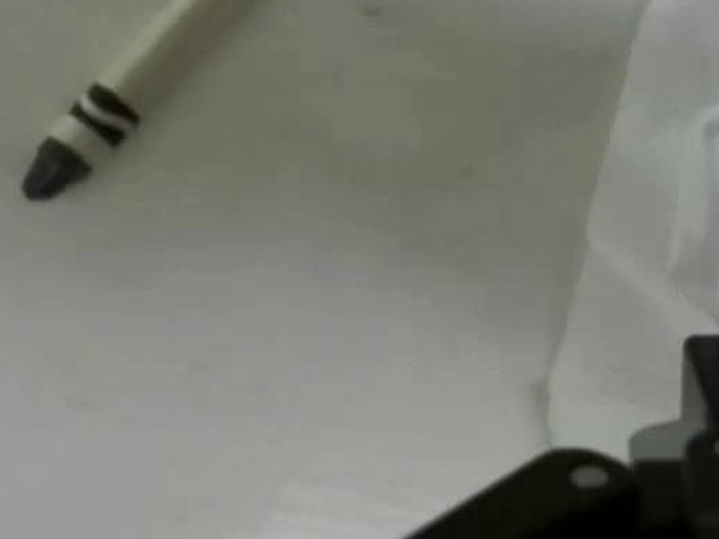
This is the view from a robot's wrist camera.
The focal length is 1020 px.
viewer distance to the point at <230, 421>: 19 centimeters
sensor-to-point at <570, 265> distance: 20 centimeters
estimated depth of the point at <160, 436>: 18 centimeters
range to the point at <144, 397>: 18 centimeters
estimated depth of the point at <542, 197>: 20 centimeters
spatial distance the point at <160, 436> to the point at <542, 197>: 8 centimeters
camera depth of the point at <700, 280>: 20 centimeters
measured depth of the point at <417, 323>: 19 centimeters
